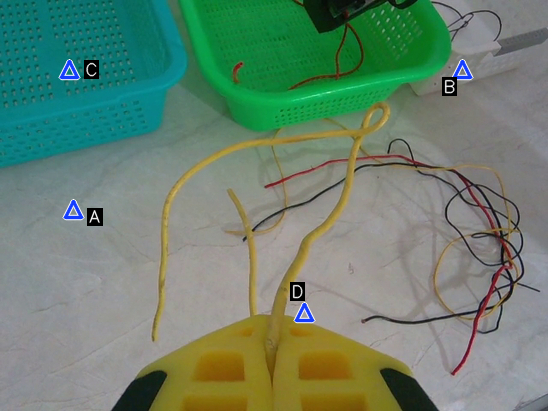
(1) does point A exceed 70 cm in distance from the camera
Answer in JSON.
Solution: {"value": false}
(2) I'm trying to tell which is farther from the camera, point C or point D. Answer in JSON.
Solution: {"value": "point C"}
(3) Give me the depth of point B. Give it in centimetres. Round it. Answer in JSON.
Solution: {"value_cm": 41}
